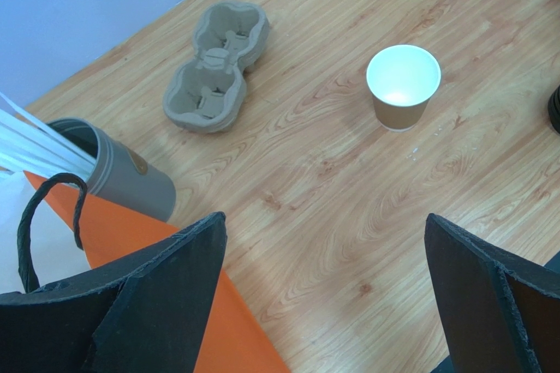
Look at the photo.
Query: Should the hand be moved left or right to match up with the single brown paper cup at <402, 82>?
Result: Right
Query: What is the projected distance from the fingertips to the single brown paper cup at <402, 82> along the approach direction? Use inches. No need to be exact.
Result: Approx. 12 inches
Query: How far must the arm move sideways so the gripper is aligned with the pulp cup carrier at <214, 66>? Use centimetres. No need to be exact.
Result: 16 centimetres to the left
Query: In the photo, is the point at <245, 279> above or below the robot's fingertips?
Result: Below
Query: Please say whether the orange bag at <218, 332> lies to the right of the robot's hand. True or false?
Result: False
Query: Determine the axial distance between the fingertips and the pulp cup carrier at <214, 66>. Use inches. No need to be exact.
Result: Approx. 14 inches
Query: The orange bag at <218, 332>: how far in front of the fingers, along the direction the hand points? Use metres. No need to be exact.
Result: Approx. 0.02 metres
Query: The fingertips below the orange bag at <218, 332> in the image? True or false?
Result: False
